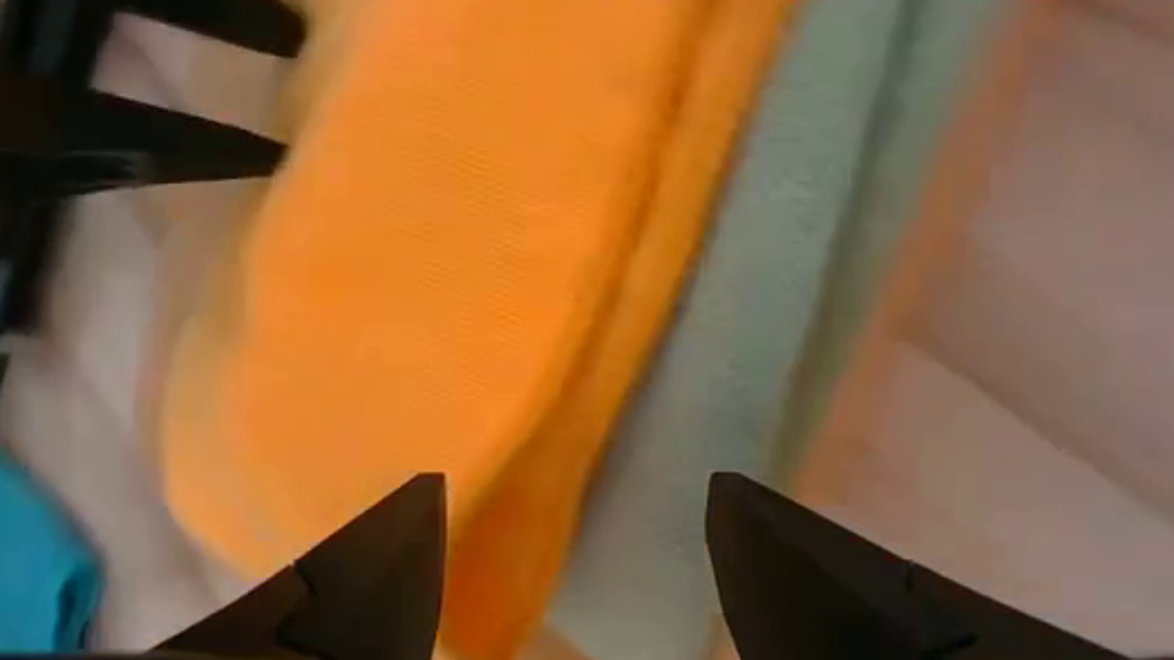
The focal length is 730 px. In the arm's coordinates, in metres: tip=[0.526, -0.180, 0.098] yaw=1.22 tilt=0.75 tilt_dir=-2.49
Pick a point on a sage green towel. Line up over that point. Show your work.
Sage green towel: at (792, 352)
Spot straight below the gripper: (777, 457)
Gap right in the image ≈ 0.005 m
Gap up in the image ≈ 0.024 m
Image right, in the arm's axes = (cos(yaw), sin(yaw)) = (cos(1.22), sin(1.22)) = (0.344, 0.939)
Image up, in the arm's axes = (-sin(yaw), cos(yaw)) = (-0.939, 0.344)
Move = gap right * image right + gap up * image up = 0.005 * (0.344, 0.939) + 0.024 * (-0.939, 0.344) = (-0.021, 0.013) m
Target = tip + move = (0.526, -0.180) + (-0.021, 0.013) = (0.505, -0.167) m
Length of the move = sqrt((-0.021)^2 + 0.013^2) = 0.025 m
Lined up before the move (within 0.02 m)? 0.025 >= 0.02, so no
